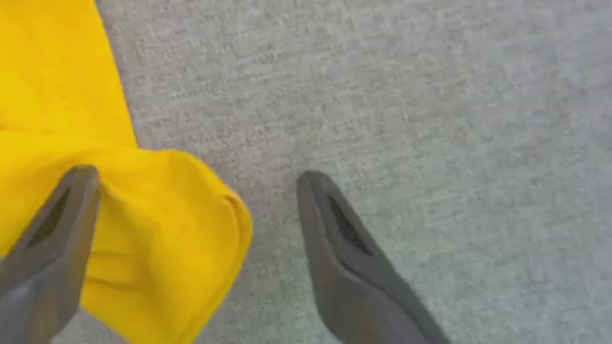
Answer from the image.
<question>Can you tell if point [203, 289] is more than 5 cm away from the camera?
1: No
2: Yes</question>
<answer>2</answer>
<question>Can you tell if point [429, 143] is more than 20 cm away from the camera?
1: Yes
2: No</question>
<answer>2</answer>
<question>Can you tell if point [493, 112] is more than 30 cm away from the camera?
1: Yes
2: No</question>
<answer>2</answer>
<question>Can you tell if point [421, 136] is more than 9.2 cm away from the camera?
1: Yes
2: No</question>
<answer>1</answer>
